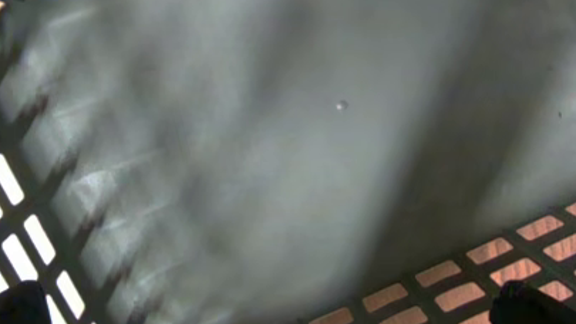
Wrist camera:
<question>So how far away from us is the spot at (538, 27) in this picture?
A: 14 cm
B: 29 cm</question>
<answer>B</answer>
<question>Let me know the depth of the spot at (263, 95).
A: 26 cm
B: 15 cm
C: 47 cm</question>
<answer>A</answer>
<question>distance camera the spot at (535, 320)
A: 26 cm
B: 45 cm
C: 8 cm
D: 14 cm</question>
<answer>C</answer>
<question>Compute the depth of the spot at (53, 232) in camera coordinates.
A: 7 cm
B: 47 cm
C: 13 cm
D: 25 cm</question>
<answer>D</answer>
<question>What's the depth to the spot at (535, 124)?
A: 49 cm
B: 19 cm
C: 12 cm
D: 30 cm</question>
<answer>D</answer>
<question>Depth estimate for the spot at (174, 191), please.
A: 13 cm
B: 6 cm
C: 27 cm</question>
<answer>C</answer>
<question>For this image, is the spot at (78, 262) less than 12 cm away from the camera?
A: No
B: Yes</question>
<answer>A</answer>
